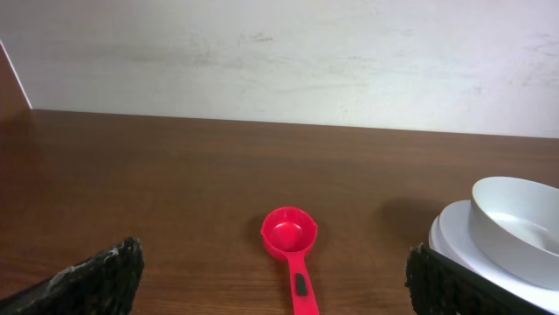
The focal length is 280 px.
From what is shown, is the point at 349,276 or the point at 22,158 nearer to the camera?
the point at 349,276

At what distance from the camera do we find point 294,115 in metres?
0.63

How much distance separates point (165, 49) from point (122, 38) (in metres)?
0.09

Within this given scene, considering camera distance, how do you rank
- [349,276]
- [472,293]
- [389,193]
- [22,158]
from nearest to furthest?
1. [472,293]
2. [349,276]
3. [389,193]
4. [22,158]

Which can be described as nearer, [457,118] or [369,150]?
[369,150]

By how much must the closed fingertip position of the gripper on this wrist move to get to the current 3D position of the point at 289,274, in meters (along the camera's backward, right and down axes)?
(-0.195, 0.011, 0.085)

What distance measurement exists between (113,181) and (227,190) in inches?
6.61

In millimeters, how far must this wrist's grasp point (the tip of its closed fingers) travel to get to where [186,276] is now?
225

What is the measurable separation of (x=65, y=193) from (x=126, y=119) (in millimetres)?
262

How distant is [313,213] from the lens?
0.37m

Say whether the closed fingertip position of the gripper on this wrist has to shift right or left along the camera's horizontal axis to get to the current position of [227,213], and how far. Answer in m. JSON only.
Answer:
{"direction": "left", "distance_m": 0.066}

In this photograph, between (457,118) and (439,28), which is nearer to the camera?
(439,28)

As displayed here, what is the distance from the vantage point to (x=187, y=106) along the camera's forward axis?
0.62 m

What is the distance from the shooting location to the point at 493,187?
1.012 feet

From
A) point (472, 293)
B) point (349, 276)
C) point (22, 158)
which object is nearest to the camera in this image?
point (472, 293)

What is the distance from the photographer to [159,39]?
21.99 inches

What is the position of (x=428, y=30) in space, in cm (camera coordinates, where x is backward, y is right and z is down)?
(-53.4, 28.3, -24.2)

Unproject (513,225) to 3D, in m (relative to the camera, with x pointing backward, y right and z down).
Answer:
(-0.305, 0.254, 0.073)

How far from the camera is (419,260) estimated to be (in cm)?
9.2

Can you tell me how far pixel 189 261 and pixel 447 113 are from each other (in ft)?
1.95

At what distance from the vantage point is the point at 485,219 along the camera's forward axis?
0.25m

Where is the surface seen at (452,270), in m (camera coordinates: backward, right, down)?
(-0.076, 0.047, 0.030)

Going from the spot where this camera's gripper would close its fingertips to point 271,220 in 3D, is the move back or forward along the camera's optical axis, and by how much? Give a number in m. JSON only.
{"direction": "forward", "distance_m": 0.222}

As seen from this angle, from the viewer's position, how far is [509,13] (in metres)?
0.52

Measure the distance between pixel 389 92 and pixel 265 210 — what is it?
39.1cm

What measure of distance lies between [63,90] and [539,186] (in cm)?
83.7

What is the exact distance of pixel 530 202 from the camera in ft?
1.00
